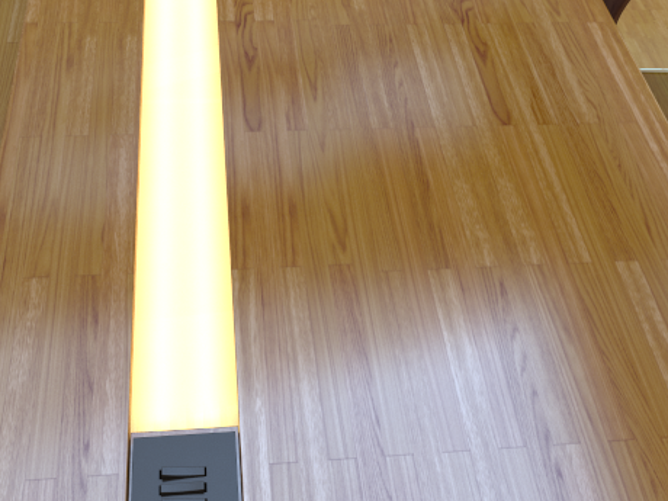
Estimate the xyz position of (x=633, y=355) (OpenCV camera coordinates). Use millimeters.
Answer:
(279, 98, 1184)

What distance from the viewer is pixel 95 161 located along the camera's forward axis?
1.40m

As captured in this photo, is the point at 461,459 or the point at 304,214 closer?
the point at 461,459

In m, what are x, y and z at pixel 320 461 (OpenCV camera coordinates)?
(-0.01, 0.17, 1.08)

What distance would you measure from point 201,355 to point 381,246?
0.72ft

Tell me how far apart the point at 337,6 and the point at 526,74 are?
0.92ft

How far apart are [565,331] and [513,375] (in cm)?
8

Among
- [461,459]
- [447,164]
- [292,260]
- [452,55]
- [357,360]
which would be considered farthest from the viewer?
[452,55]

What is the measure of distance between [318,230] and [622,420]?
0.38 meters

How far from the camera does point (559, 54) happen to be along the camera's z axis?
161 centimetres

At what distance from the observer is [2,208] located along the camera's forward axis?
4.37ft

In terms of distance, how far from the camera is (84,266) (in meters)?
1.26

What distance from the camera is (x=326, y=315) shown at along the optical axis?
1217 mm

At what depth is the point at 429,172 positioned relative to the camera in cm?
140

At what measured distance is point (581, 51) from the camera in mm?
1622

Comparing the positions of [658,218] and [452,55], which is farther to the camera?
[452,55]

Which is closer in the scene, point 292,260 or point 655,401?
point 655,401

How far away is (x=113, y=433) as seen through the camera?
1096 mm

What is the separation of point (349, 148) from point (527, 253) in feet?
0.83

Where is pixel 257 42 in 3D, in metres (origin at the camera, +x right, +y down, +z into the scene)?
(-0.09, -0.26, 1.61)

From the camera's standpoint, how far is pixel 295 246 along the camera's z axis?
130 centimetres

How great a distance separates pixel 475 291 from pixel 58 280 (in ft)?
1.31

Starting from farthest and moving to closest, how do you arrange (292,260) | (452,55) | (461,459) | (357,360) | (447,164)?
(452,55), (447,164), (292,260), (357,360), (461,459)
